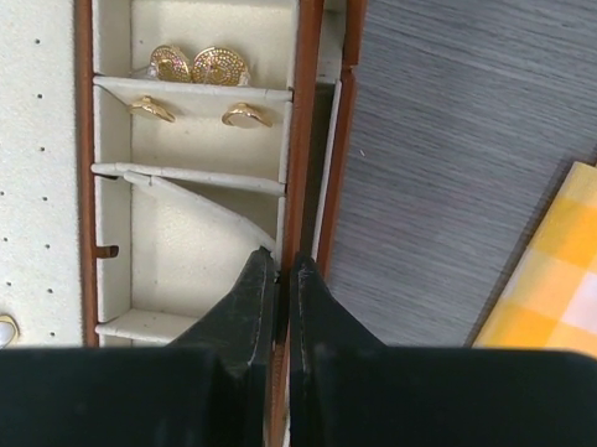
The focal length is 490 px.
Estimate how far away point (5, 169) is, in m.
0.137
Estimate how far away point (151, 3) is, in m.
0.134
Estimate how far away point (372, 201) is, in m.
0.230
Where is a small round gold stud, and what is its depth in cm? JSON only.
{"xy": [244, 115], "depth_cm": 13.1}
